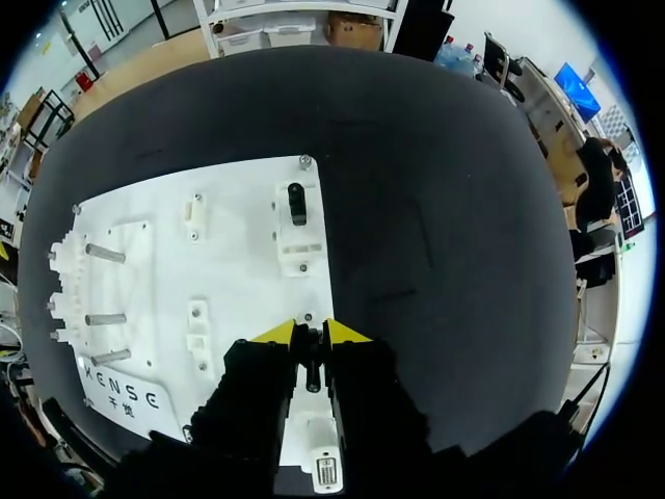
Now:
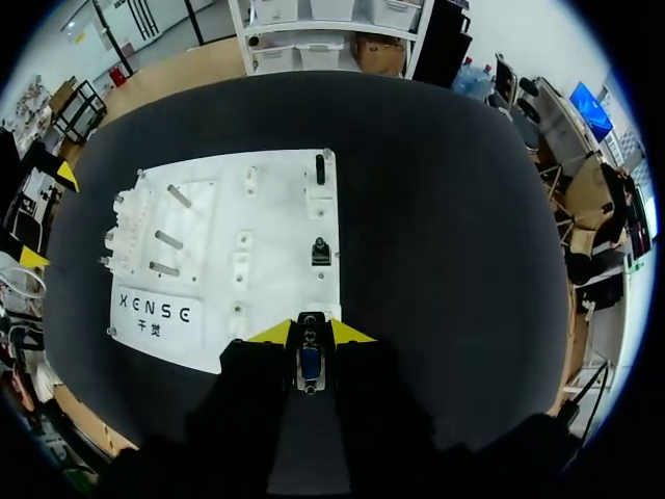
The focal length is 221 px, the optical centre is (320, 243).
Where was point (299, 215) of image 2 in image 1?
[270, 273]
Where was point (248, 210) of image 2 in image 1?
[196, 266]
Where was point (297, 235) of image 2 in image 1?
[271, 304]
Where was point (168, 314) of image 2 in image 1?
[135, 397]
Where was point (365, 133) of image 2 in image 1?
[357, 127]
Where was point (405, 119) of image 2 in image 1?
[407, 106]
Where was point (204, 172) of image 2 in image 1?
[138, 204]
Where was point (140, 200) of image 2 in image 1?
[74, 251]
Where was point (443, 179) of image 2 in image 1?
[462, 190]
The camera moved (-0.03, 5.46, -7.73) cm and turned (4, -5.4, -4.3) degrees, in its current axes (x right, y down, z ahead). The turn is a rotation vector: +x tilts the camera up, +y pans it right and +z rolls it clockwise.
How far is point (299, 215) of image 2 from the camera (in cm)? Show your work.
Same point in image 1: (270, 273)
Lens distortion: small
Corrected for the turn = (270, 273) rotated by (-4, 5.4, 4.3) degrees = (288, 285)
Disparity in y = 285 - 215 = 70 px
Pixels from centre = 285 - 243 = 42 px
Depth = (focal length · move down - pixels from centre · move ahead) / disparity = (221 · 5.46 - 42 · (-7.73)) / 70 = (1206.66 - (-324.66)) / 70 = 1531.32 / 70 = 21.9 cm
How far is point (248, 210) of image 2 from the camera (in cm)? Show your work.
Same point in image 1: (196, 266)
Lens distortion: too large to triangulate
Depth by eye ≈ 22.2 cm
